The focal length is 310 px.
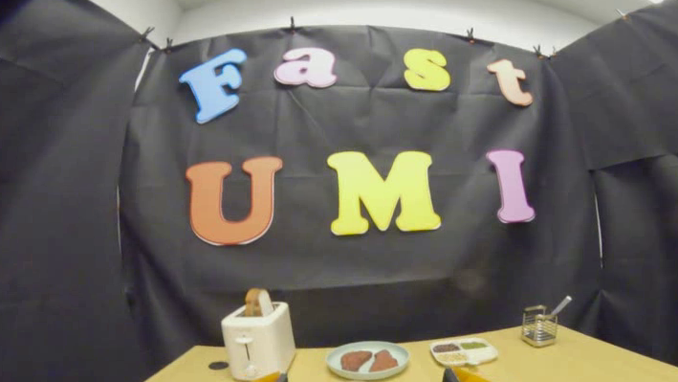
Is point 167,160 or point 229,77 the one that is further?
point 229,77

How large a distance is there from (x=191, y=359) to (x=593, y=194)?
1.55 meters

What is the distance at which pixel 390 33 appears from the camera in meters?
1.18

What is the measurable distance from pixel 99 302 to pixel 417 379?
0.91m

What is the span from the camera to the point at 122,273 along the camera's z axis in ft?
2.67

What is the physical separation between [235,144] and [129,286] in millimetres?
643

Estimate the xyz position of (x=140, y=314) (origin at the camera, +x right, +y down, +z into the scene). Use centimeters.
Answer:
(-67.6, 41.6, 81.0)

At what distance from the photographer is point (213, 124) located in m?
1.02

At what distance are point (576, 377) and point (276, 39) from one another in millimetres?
1549

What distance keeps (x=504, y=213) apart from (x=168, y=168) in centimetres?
113.8

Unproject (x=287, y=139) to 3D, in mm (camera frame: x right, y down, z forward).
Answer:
(-168, -199, 1011)

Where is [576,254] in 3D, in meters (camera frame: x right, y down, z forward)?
(0.890, 0.218, 0.913)

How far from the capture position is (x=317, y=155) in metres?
1.00

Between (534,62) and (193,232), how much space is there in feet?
5.44

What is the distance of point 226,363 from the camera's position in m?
0.62

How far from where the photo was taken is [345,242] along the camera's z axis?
0.90 meters

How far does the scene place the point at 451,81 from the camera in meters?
1.11

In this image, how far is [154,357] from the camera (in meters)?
0.78

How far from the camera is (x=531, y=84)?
3.742ft

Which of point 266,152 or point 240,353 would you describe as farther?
point 266,152

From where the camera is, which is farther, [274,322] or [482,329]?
[482,329]
